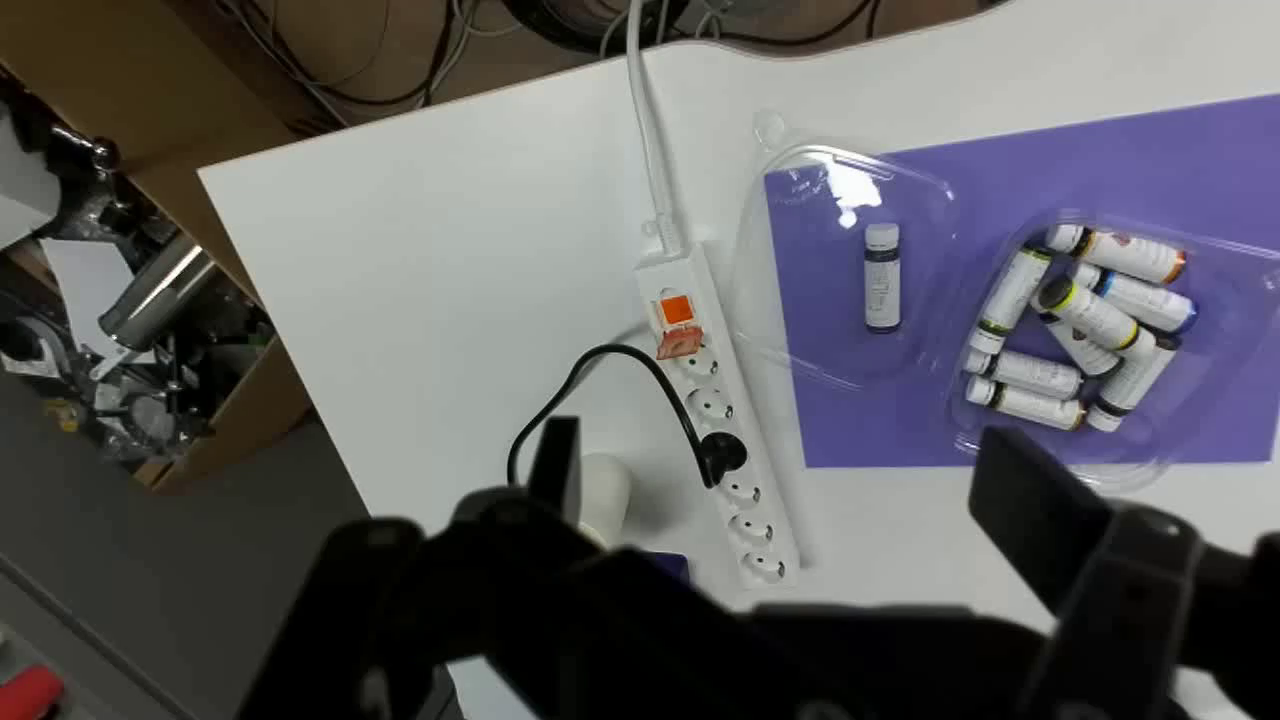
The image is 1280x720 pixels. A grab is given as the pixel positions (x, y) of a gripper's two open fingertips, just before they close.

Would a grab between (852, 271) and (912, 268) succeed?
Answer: Yes

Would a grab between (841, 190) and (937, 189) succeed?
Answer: No

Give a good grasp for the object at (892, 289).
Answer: [[850, 278], [914, 276]]

